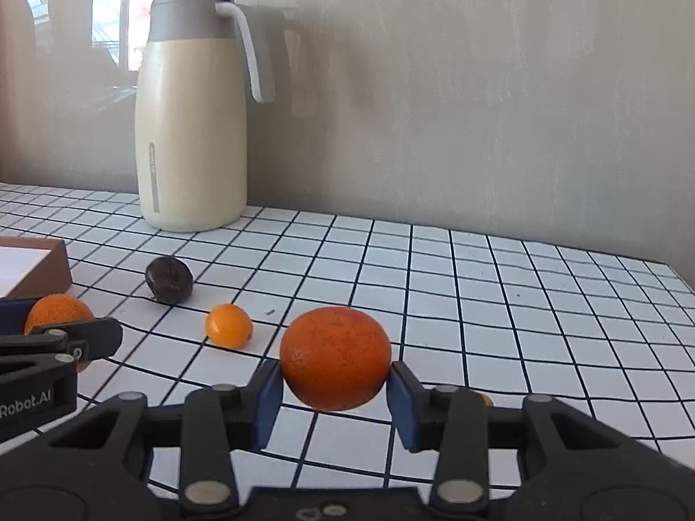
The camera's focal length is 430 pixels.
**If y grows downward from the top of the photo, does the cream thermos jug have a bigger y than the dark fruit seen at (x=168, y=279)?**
no

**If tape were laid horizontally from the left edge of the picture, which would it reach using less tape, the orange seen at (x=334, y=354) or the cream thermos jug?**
the cream thermos jug

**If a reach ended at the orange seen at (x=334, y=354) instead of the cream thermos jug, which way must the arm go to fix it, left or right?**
left

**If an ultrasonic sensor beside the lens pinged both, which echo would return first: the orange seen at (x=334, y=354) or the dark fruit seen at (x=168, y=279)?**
the orange

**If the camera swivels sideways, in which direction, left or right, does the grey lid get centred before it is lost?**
left

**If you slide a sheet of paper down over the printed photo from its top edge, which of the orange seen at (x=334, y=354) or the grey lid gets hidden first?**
the grey lid

